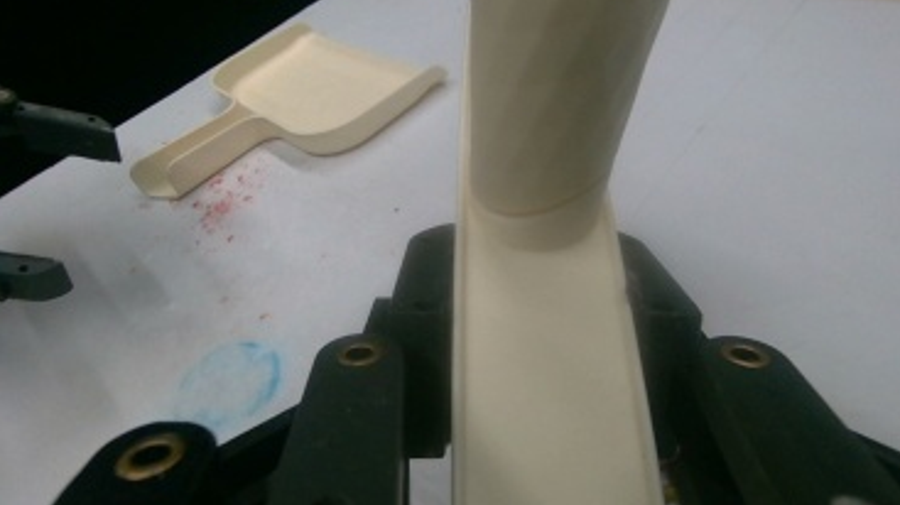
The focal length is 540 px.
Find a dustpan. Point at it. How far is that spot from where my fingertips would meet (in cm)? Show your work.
Where the fingertips would meet: pixel (519, 285), depth ≈ 11.2 cm
Dustpan: pixel (317, 91), depth ≈ 38.2 cm
Forward = object depth - fingertip depth = 38.2 - 11.2 = 27.0 cm
Right of the fingertips ≈ -12.3 cm
Down from the fingertips ≈ -12.3 cm
Distance = √(forward² + right² + down²) = √(27.0² + (-12.3)² + (-12.3)²) = 32.1 cm
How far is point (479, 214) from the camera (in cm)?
9.5
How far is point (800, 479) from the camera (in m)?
0.051
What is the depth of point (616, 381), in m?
0.075
